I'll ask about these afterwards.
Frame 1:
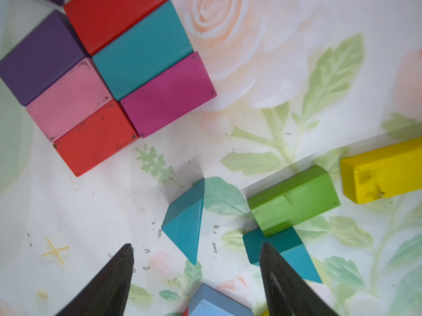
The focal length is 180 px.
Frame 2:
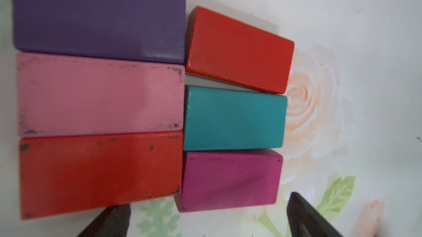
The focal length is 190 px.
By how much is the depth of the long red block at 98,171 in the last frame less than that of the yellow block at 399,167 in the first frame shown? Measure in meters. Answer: 0.045m.
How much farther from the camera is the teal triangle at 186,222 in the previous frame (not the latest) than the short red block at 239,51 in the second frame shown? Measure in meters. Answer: 0.027m.
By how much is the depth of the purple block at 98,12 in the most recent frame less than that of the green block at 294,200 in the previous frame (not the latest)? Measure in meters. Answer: 0.061m.
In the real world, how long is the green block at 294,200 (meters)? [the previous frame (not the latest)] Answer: Around 0.060m.
